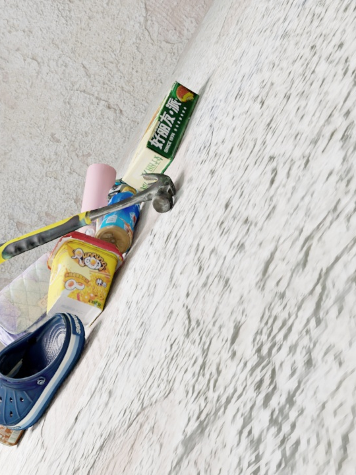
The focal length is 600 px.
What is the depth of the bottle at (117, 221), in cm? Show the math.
Edge pixels: (132, 187), (108, 242)
Physical span ≈ 11.2 cm
Apparent span = sqrt((132 - 108)^2 + (242 - 187)^2) = 60 px
Distance from the camera = focal length * physical span / apparent span = 600 * 11.2 / 60 = 112.0 cm
